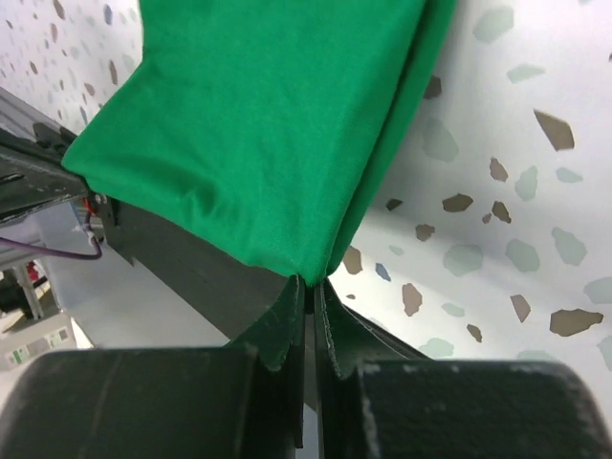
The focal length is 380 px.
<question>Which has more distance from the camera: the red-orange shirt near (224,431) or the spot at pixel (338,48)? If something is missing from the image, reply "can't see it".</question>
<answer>can't see it</answer>
